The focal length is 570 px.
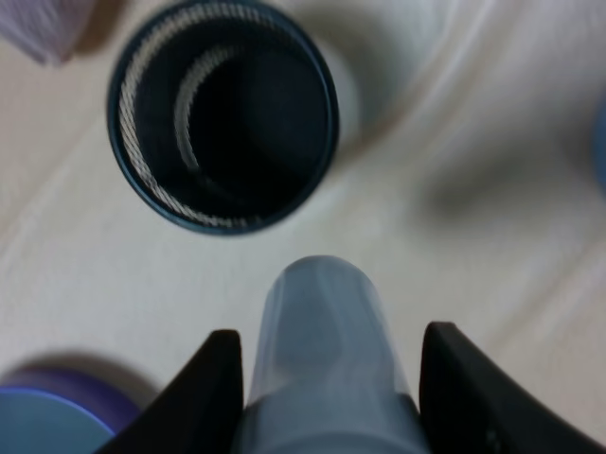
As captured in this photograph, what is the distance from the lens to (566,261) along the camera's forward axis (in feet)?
1.02

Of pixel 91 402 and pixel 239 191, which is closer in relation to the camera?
pixel 239 191

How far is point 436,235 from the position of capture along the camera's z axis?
1.039 ft

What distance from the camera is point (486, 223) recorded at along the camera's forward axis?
314 millimetres

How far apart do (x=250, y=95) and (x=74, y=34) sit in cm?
9.1

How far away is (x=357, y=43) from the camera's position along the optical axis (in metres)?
0.30

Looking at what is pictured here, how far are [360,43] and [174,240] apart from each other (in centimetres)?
15.0

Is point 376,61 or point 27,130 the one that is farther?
point 27,130

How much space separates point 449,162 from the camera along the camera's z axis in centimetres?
31.1

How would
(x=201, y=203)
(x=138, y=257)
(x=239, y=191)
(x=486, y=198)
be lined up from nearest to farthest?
1. (x=201, y=203)
2. (x=239, y=191)
3. (x=486, y=198)
4. (x=138, y=257)

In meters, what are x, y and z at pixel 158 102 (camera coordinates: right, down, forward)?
(-0.063, -0.054, 0.254)

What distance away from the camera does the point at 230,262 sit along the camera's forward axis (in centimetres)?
32.9

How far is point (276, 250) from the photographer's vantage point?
32.6cm

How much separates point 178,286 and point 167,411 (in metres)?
0.26

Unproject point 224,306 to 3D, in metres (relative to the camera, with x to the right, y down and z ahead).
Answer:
(-0.044, 0.048, 0.333)

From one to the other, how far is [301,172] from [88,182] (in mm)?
123

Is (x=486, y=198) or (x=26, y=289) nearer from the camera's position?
(x=486, y=198)

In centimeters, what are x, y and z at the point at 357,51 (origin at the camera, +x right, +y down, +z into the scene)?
(2.9, -9.1, 30.6)

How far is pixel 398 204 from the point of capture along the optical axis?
0.32m

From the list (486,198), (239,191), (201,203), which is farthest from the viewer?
(486,198)

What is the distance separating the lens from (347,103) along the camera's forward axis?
31.0 cm

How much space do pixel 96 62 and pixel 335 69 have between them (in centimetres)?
13.1

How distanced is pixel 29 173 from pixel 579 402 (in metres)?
0.34
